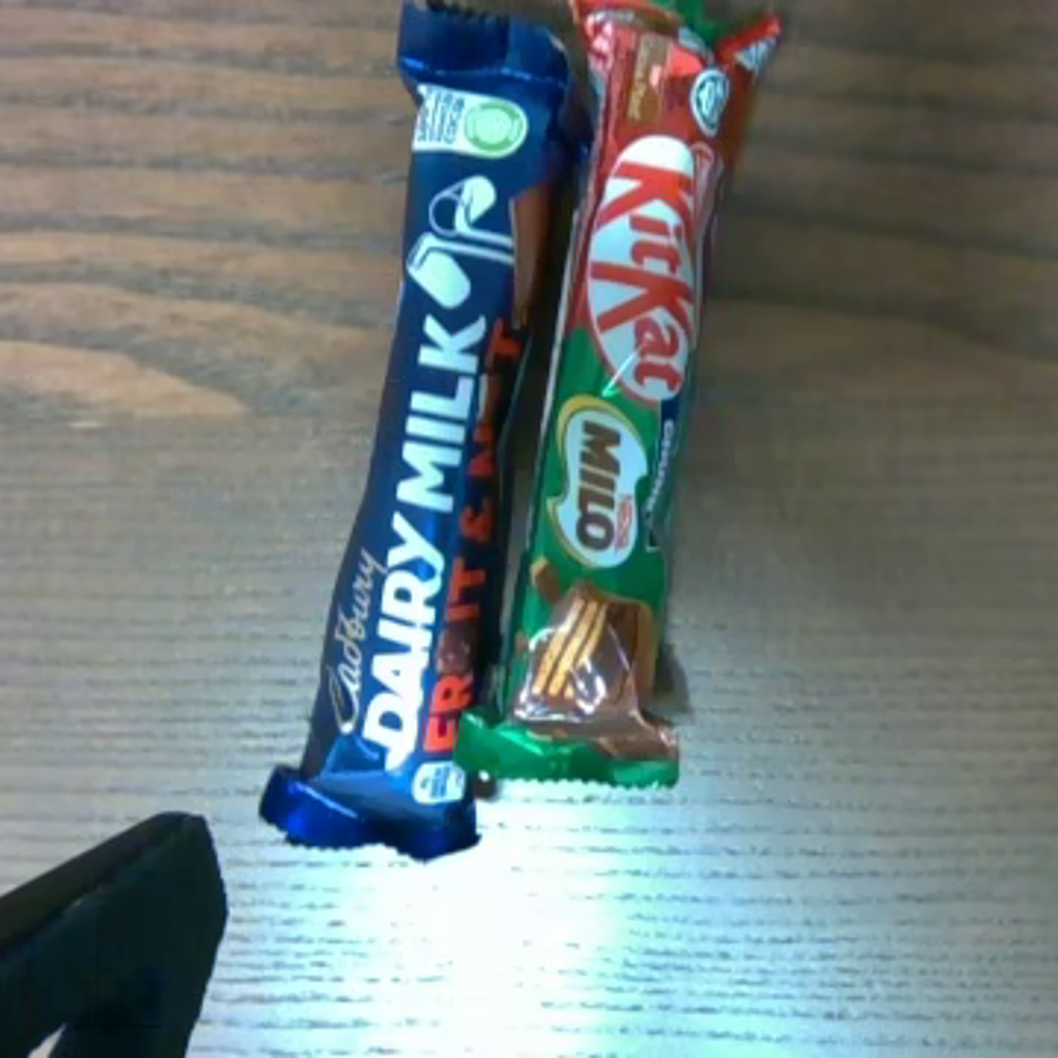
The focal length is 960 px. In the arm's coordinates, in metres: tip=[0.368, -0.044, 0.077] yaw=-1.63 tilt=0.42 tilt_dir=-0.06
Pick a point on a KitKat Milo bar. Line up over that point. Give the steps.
KitKat Milo bar: pixel (565, 724)
Going straight down, the gripper lands at: (640, 717)
Error right in the image ~ -0.013 m
Error up in the image ~ -0.002 m
Image right, in the arm's axes = (cos(yaw), sin(yaw)) = (cos(-1.63), sin(-1.63)) = (-0.059, -0.998)
Image up, in the arm's axes = (-sin(yaw), cos(yaw)) = (0.998, -0.059)
Move = error right * image right + error up * image up = -0.013 * (-0.059, -0.998) + (-0.002) * (0.998, -0.059) = (-0.001, 0.013) m
Goal = tip + move = (0.368, -0.044) + (-0.001, 0.013) = (0.367, -0.031) m
Length of the move = sqrt((-0.001)**2 + 0.013**2) = 0.013 m
Lined up before the move (within 0.02 m)? 0.013 < 0.02, so yes
